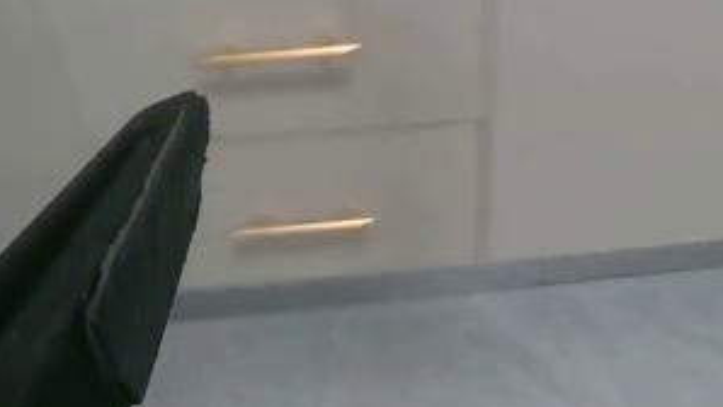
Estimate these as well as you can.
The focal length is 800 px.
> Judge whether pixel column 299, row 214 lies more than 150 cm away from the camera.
No.
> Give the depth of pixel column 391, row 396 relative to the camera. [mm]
1001 mm.
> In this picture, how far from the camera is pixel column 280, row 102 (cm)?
86 cm.
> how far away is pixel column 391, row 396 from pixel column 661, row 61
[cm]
52 cm.
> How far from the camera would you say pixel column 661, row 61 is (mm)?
883 mm.
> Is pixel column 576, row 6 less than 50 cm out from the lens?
No.
